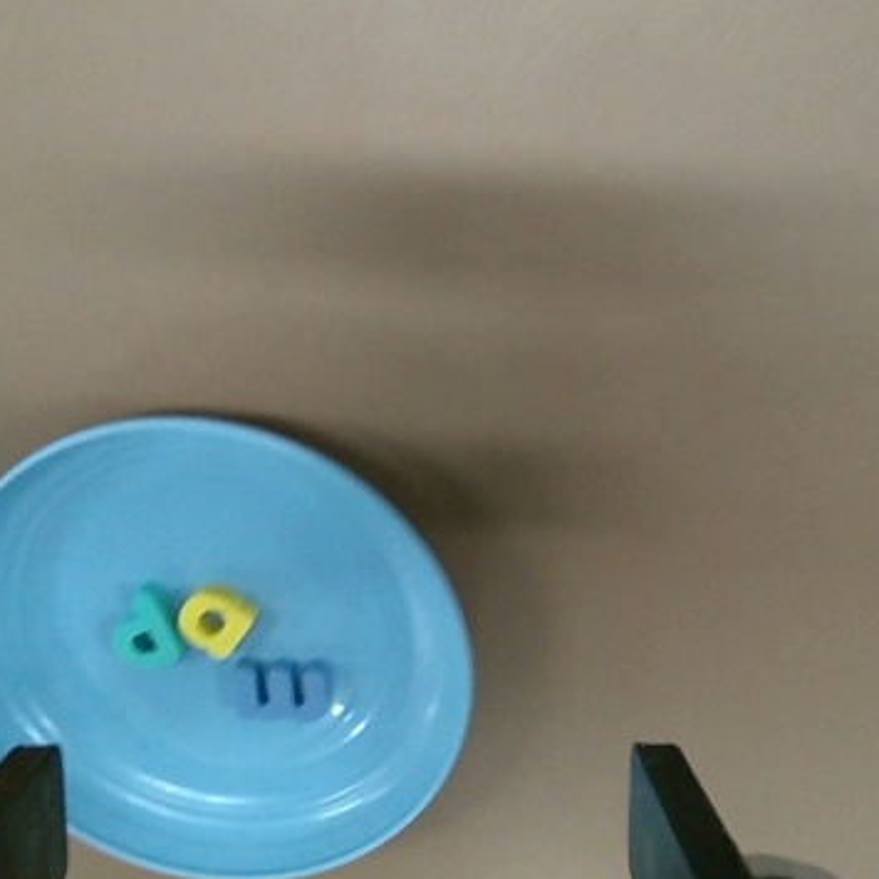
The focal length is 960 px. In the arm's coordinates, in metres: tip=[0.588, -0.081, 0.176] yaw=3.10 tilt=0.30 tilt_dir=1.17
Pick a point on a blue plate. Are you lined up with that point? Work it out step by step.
Blue plate: pixel (191, 786)
Going straight down, the gripper lands at: (436, 396)
Gap right in the picture ≈ -0.100 m
Gap up in the picture ≈ -0.167 m
Picture right, in the arm's axes = (cos(yaw), sin(yaw)) = (cos(3.10), sin(3.10)) = (-0.999, 0.042)
Picture up, in the arm's axes = (-sin(yaw), cos(yaw)) = (-0.042, -0.999)
Move = gap right * picture right + gap up * picture up = -0.100 * (-0.999, 0.042) + (-0.167) * (-0.042, -0.999) = (0.107, 0.163) m
New position = tip + move = (0.588, -0.081) + (0.107, 0.163) = (0.695, 0.082) m
Distance to move = sqrt(0.107^2 + 0.163^2) = 0.195 m
Lined up (within 0.02 m)? 0.195 >= 0.02, so no
